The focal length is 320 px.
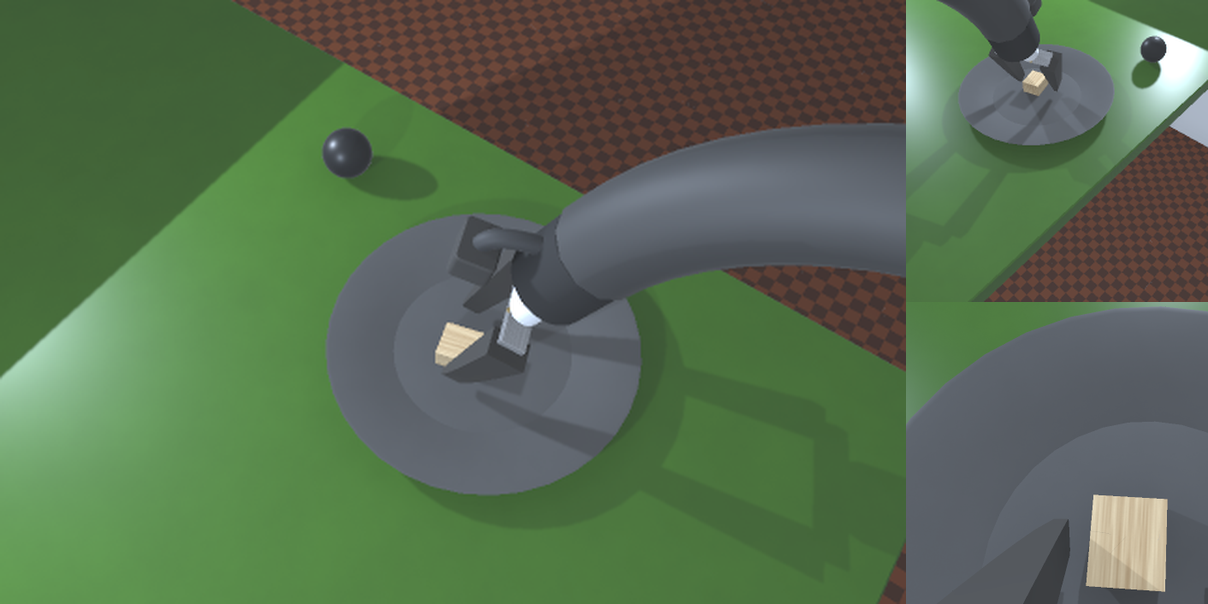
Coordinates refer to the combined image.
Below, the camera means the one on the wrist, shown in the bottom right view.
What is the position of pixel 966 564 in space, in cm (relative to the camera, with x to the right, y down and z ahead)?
(-4.0, 5.1, 15.4)

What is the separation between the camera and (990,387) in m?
0.168

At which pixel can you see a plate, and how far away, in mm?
(1155, 436), 155 mm

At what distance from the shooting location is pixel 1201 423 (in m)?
0.151

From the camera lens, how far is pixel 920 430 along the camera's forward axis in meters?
0.165

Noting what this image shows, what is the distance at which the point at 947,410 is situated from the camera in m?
0.167

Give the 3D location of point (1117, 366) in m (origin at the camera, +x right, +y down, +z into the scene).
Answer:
(0.032, -0.044, 0.161)

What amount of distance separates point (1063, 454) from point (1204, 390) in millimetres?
78

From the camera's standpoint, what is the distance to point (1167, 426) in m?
0.155

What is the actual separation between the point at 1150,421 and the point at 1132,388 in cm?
1.9

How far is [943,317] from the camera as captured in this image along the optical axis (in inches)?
8.16

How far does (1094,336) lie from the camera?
16.4cm

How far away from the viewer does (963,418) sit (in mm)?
166

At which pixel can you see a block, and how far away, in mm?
(1128, 543), 123 mm
